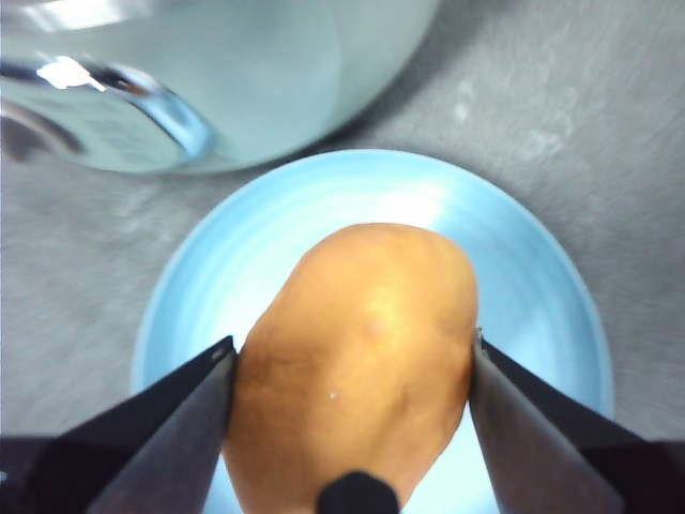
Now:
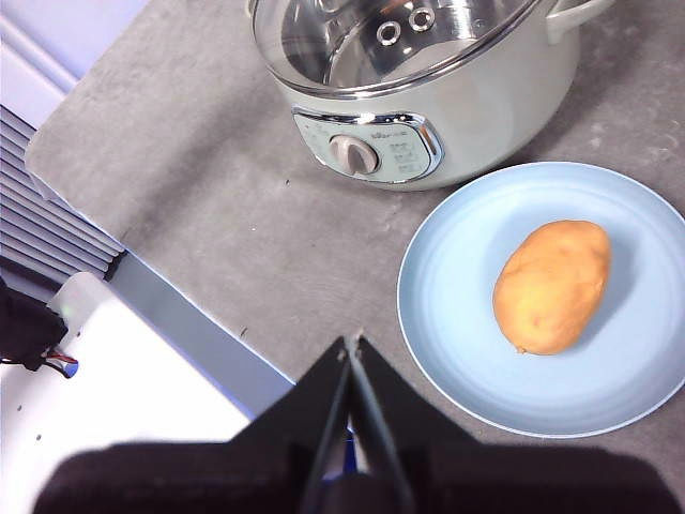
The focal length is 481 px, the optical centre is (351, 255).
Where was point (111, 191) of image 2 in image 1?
out of view
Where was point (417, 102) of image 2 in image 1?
[121, 44]
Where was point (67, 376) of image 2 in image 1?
out of view
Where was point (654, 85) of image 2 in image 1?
[550, 23]
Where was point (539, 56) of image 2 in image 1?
out of view
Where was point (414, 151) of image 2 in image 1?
[140, 134]
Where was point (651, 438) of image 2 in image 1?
out of view
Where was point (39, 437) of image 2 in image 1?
out of view
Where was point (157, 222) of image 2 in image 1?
out of view
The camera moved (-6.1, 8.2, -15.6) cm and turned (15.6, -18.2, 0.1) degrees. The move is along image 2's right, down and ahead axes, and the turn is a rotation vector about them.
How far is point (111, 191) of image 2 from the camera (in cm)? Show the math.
In image 1: out of view, so can't triangulate
Estimated depth ≈ 59.9 cm
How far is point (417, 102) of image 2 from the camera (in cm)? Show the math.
In image 1: (121, 44)
Lens distortion: small
Corrected for the turn = (121, 44) rotated by (-15.6, 18.2, -0.1) degrees = (299, 199)
Disparity in x = 299 − 417 = -118 px
Pixels from centre = 299 − 351 = -52 px
Depth = (focal length × move right − pixels from centre × move ahead) / disparity = (481 × (-6.1) − (-52) × (-15.6)) / (-118) = (-2934.1 − 811.2) / (-118) = -3745.3 / (-118) = 31.7 cm
